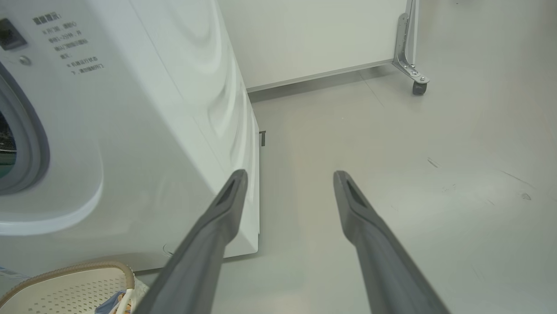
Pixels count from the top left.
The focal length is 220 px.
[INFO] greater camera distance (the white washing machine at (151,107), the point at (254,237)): The point at (254,237)
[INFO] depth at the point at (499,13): 1138 millimeters
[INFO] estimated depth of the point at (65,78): 178 millimeters
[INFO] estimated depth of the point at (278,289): 414 millimeters
